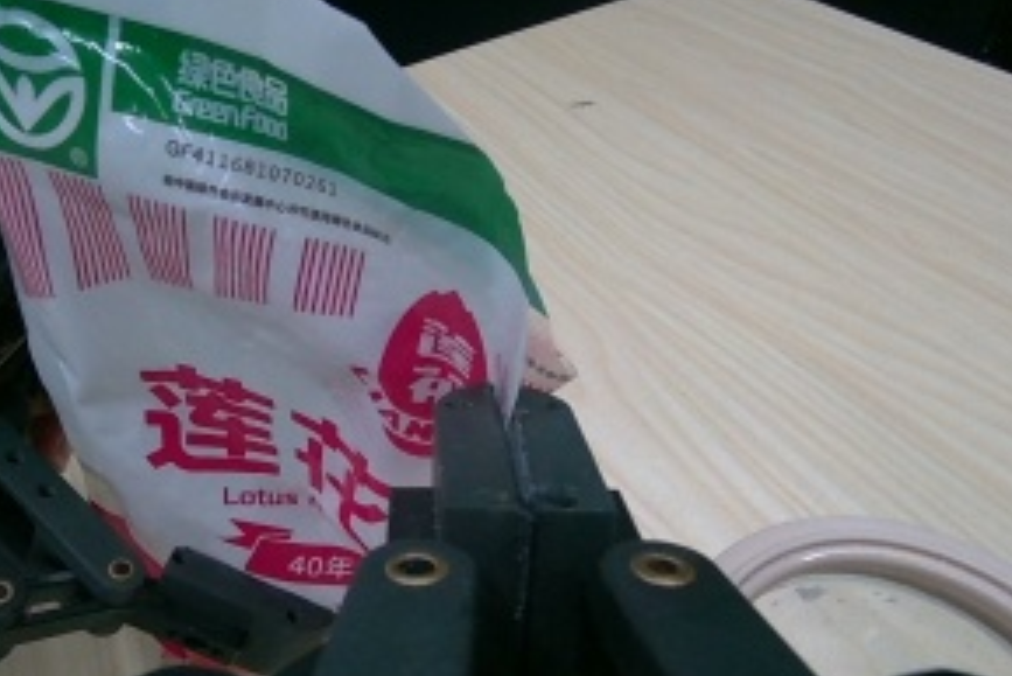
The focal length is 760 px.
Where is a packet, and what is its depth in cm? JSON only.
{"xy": [253, 208], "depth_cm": 9.6}
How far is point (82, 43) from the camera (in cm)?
8.7
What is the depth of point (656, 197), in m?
0.376
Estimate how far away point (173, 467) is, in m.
0.133
